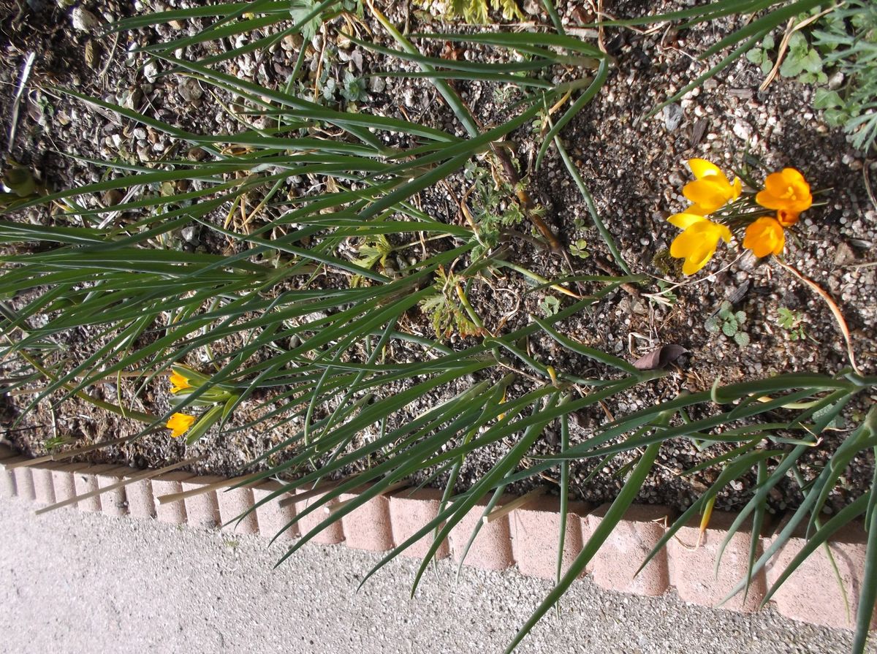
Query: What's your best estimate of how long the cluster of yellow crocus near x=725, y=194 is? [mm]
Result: 106 mm.
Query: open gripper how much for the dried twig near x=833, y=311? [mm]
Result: 6 mm.
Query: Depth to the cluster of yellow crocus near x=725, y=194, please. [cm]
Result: 58.5 cm.
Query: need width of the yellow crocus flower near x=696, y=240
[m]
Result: 0.044 m.
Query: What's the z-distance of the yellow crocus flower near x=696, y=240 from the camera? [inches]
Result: 24.0 in.
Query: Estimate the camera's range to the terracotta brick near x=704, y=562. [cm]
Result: 72.8 cm.
